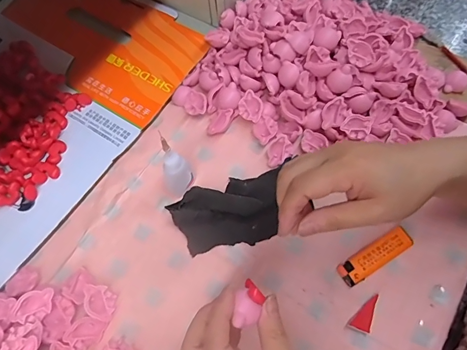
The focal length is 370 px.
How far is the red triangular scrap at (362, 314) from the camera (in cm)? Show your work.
Opposite edges: (376, 293), (367, 334)
Real size ≈ 4.0 cm
Size in pixels = √((376 - 367)² + (334 - 293)²) = 42 px
Distance from the camera = focal length · real size / size in pixels = 370 · 4.0 / 42 = 35.2 cm
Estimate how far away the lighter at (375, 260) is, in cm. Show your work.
Opposite edges: (342, 278), (407, 233)
Real size ≈ 8.0 cm
Size in pixels = √((407 - 342)² + (278 - 233)²) = 79 px
Distance from the camera = focal length · real size / size in pixels = 370 · 8.0 / 79 = 37.5 cm
